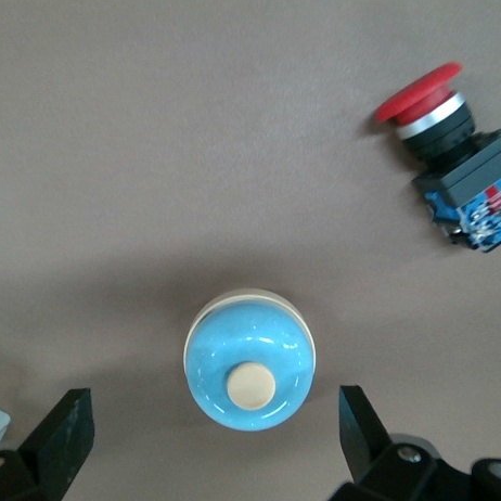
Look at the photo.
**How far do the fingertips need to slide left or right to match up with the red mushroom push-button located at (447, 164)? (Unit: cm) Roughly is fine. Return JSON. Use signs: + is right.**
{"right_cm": 10}

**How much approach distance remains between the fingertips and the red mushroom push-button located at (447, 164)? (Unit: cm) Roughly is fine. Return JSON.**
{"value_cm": 3}

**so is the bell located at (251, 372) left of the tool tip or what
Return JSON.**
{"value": false}

